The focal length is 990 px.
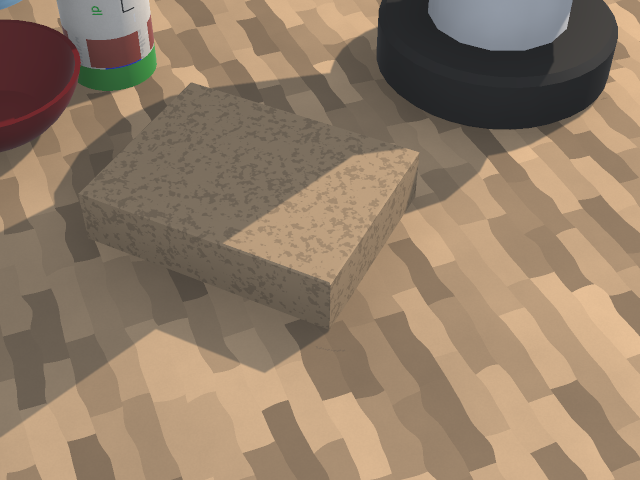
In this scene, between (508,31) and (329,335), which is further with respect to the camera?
(508,31)

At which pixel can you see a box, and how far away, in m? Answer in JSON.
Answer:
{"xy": [253, 201], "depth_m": 0.460}

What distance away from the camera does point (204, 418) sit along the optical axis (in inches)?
16.15

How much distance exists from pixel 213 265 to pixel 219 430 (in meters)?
0.081

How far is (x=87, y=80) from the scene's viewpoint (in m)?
0.572

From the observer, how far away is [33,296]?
18.06 inches

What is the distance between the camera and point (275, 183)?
470mm

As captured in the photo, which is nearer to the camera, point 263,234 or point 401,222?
point 263,234

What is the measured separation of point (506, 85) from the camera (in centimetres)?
52.6

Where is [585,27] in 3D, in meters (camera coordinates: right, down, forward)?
(0.150, -0.120, 0.561)

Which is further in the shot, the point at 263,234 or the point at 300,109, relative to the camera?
the point at 300,109

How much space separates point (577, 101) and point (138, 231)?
0.253 m

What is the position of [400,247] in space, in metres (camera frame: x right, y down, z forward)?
(0.039, 0.004, 0.483)

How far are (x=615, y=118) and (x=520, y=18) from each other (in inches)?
3.24

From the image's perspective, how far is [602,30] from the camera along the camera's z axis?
55.9 centimetres

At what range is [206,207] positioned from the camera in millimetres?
457

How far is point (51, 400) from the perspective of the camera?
416 millimetres

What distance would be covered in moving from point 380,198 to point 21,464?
0.640ft
